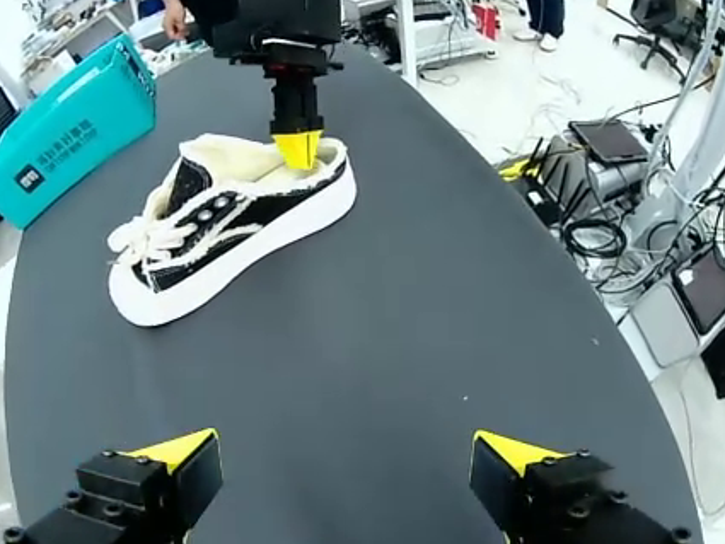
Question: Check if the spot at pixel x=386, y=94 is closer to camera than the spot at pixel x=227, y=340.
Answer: nope

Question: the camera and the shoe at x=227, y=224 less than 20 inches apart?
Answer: yep

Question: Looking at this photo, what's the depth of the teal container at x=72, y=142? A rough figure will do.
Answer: It's 16 inches away.

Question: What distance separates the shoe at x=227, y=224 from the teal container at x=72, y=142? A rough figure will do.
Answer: I get 16 inches.

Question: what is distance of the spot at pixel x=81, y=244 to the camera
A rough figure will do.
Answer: That's 15 inches.

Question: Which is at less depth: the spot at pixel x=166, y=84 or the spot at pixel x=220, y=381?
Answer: The spot at pixel x=220, y=381 sits closer.

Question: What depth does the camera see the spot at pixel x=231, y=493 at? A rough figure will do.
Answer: About 9 inches from the camera.

